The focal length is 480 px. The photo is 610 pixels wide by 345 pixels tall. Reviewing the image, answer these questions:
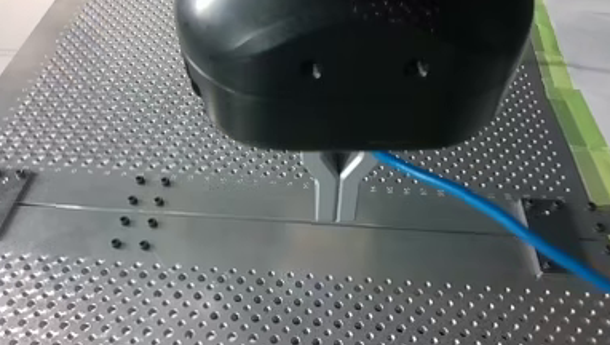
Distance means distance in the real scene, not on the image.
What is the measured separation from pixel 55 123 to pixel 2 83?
0.416ft

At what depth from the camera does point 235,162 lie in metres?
0.601

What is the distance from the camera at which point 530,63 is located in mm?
751

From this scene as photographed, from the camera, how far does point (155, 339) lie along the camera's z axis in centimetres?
44.7

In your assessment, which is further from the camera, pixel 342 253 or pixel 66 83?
pixel 66 83

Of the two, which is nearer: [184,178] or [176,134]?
[184,178]

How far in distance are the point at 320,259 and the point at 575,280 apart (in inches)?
10.37

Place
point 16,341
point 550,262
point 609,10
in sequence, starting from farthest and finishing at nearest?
point 609,10
point 550,262
point 16,341

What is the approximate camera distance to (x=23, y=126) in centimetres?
63.1

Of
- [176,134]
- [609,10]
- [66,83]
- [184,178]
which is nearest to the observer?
[184,178]

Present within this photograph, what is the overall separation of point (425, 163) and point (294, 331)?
0.895 ft

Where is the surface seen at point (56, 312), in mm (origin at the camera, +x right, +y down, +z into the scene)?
(-240, 135, 461)

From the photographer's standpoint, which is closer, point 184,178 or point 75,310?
point 75,310

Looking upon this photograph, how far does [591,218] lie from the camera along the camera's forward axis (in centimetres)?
55.5

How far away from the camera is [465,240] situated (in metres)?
0.532

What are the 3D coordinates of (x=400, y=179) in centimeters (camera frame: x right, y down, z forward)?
(11.5, 0.9, 58.8)

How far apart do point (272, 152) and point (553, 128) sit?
0.375m

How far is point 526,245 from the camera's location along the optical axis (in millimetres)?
530

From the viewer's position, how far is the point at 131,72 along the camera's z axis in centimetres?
71.3

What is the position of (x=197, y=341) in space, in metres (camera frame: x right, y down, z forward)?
(-0.101, 0.157, 0.446)

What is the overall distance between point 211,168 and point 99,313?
0.687 feet

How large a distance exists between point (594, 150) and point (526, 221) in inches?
6.57

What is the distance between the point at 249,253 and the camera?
1.680ft
